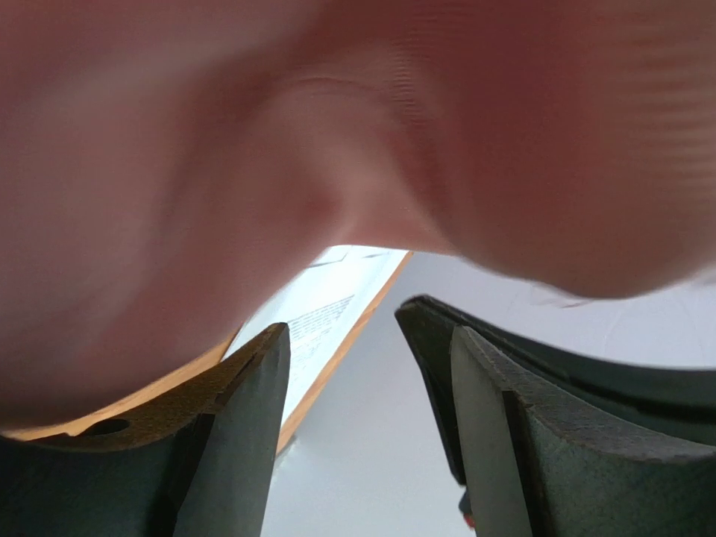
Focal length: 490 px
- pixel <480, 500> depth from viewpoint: 0.106 meters.
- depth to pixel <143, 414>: 0.078 meters.
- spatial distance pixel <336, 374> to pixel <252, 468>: 0.616 meters.
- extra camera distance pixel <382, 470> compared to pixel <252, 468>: 0.618 meters.
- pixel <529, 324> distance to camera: 0.582 meters.
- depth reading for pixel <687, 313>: 0.516 meters.
